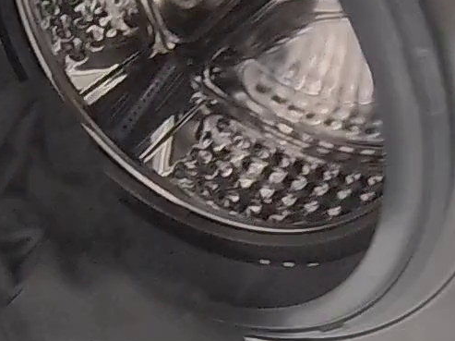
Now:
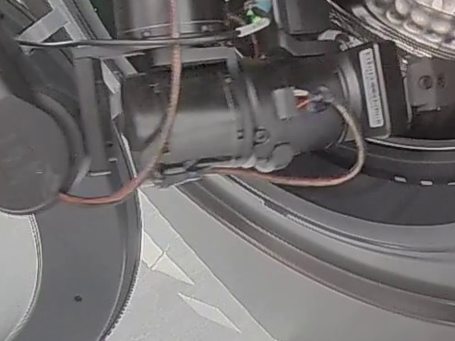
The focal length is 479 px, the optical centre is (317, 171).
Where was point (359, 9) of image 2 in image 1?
[240, 94]
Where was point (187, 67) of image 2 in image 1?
moved
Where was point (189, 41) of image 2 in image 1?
moved
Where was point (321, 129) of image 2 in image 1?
moved
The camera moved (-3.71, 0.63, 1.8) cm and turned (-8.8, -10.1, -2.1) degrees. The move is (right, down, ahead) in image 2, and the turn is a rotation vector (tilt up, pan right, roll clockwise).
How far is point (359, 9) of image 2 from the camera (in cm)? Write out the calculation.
Match in image 1: (240, 94)
Lens distortion: too large to triangulate
Depth ≈ 53.9 cm
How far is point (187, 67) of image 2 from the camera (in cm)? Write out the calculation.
Match in image 1: it moved, so can't triangulate
Depth ≈ 21.6 cm
